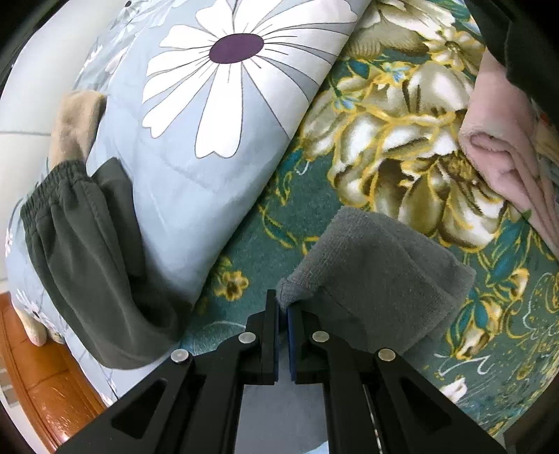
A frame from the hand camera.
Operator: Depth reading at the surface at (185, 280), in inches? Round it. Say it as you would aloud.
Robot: Eight inches
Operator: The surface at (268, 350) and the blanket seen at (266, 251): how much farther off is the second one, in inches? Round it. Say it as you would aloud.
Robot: Five inches
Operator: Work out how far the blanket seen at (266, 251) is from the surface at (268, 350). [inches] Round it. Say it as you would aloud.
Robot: Five inches
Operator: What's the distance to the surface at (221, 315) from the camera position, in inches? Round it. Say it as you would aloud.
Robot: Nine inches
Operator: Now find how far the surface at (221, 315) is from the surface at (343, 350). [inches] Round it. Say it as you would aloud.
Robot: Seven inches
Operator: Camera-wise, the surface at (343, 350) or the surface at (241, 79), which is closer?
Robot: The surface at (343, 350)
